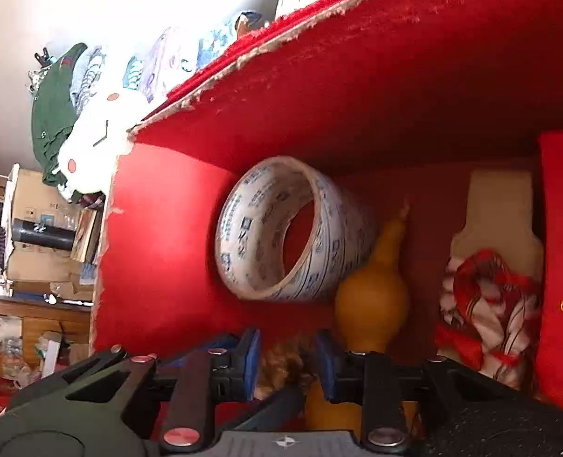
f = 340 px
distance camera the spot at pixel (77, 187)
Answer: 366 millimetres.
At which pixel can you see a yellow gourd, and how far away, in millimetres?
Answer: (369, 303), 163 millimetres
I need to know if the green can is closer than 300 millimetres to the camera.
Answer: No green can in view, so I can't say.
